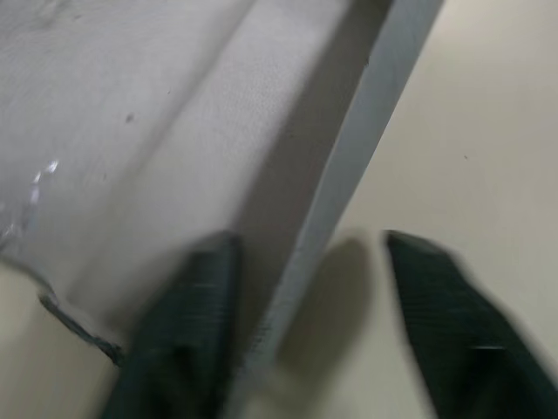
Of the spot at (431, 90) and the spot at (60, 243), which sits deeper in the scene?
That's the spot at (431, 90).
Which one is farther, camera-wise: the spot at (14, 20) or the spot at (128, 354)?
Farther: the spot at (14, 20)
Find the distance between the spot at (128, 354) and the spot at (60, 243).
Close to 4.9 centimeters.
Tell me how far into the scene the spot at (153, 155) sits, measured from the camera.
About 11.1 centimeters from the camera.
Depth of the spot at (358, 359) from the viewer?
9.0 centimeters, roughly.
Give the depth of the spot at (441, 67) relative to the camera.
Approximately 11.6 centimeters.
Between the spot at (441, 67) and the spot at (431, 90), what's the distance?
Around 1.0 centimeters.
